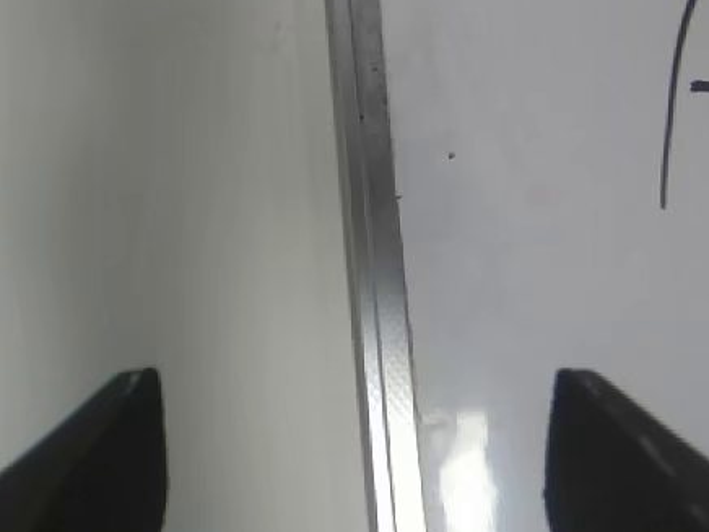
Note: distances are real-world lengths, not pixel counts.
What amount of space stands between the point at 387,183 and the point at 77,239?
0.400ft

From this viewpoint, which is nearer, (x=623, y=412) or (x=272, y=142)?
(x=623, y=412)

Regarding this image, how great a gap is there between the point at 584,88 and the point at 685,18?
47 mm

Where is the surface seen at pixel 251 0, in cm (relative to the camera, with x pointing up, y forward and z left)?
(10.6, 31.2, 4.1)

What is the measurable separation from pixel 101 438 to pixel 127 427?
11mm

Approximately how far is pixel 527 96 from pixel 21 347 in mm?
216

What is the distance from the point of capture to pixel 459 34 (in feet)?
1.012

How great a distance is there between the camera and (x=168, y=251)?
1.008ft

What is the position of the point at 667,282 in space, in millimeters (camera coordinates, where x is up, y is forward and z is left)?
(-6, 310, -118)

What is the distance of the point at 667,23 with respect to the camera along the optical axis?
0.310 m

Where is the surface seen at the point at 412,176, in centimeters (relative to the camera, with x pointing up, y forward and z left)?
(3.5, 30.8, -2.2)

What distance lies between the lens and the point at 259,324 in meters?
0.308

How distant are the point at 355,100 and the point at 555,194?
85 millimetres

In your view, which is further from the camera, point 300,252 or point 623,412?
point 300,252

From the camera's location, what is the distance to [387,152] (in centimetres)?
30.8

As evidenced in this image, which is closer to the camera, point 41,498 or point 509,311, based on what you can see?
point 41,498

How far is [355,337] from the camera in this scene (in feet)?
1.014

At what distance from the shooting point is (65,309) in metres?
0.305

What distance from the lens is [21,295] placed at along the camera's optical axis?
304mm

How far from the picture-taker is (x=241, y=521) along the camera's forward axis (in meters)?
0.306

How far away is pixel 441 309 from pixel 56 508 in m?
0.223
